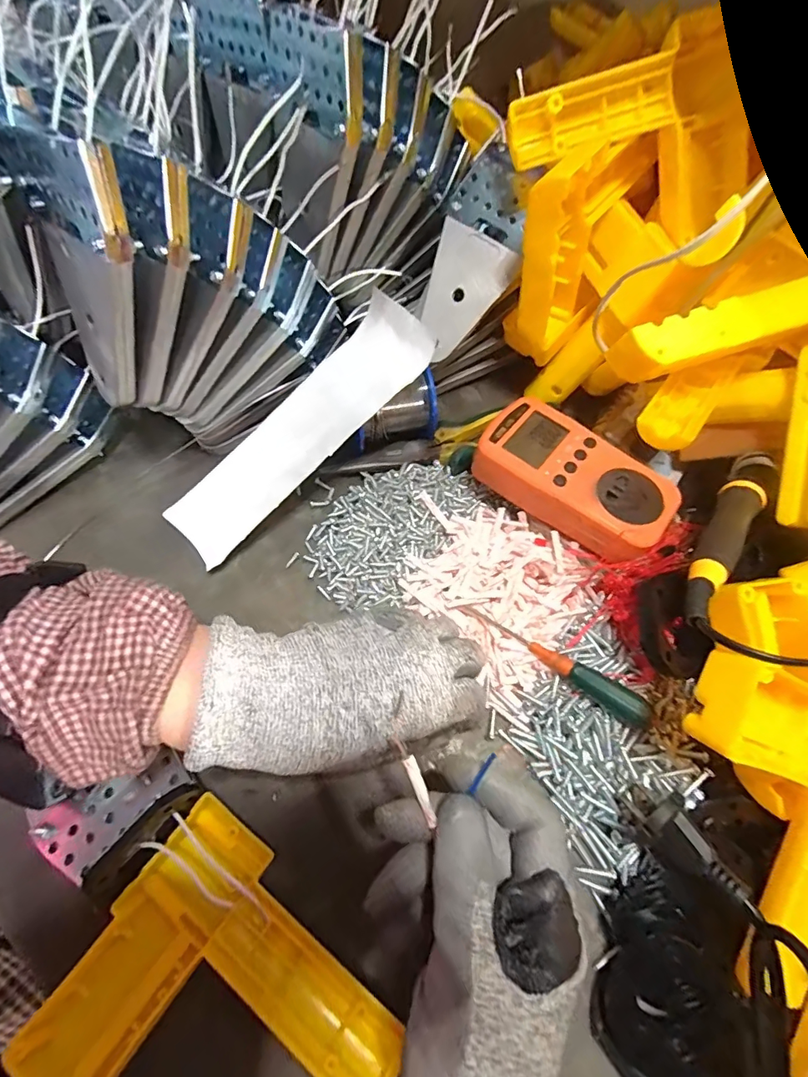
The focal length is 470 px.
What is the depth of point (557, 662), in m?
0.281
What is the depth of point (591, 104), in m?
0.267
